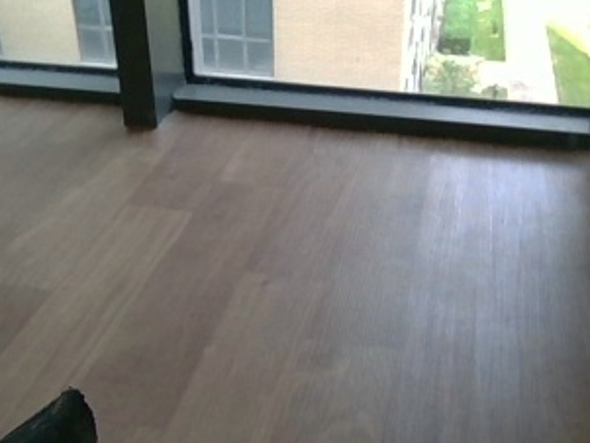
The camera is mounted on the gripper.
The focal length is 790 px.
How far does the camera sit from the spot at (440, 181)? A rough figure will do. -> 48 in
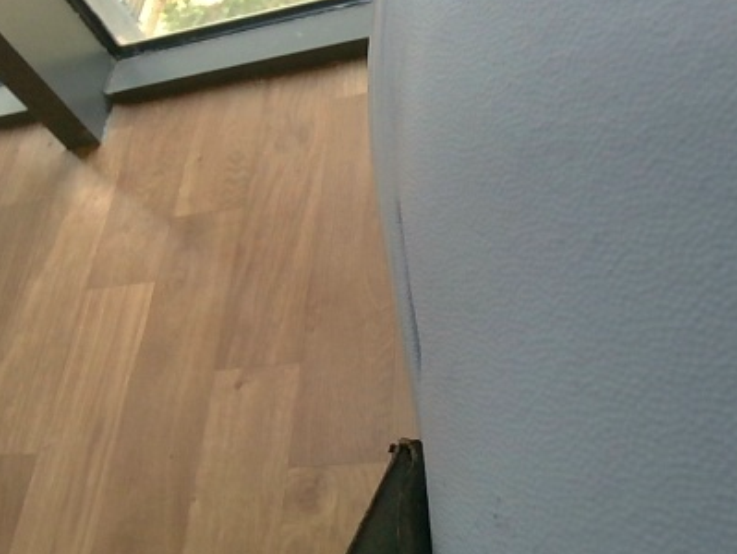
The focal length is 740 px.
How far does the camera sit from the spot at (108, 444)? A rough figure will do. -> 31 in
